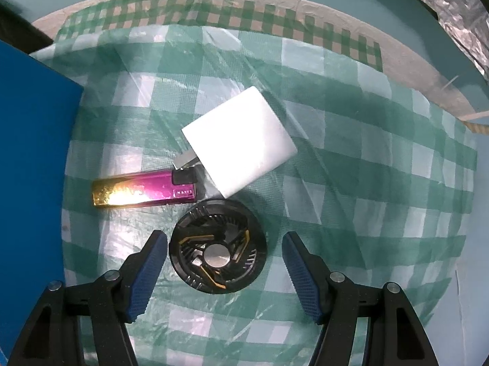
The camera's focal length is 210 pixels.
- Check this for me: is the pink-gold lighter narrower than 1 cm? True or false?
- false
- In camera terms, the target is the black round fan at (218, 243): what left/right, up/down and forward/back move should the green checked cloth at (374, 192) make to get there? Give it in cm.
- left: 12.2 cm; down: 2.5 cm; back: 2.3 cm
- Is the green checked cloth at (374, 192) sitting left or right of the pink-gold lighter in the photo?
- right
